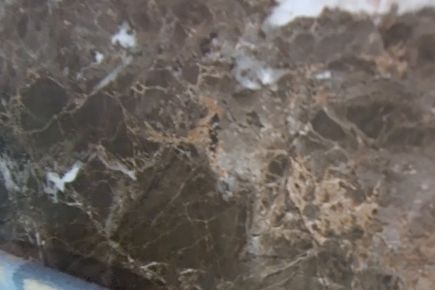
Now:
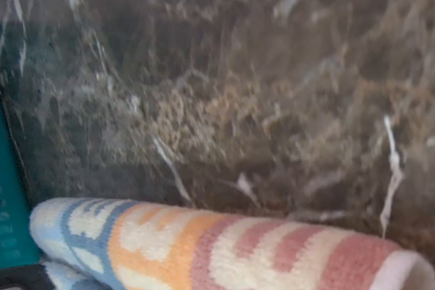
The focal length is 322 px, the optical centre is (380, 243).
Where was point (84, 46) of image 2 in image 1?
[17, 226]
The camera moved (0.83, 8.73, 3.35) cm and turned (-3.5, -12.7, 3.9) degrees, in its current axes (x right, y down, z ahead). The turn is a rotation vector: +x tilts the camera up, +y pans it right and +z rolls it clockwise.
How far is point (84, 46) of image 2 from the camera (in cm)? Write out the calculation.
Same point in image 1: (17, 226)
Lens distortion: small, but non-square pixels can throw off triangulation
Estimated depth ≈ 16.6 cm
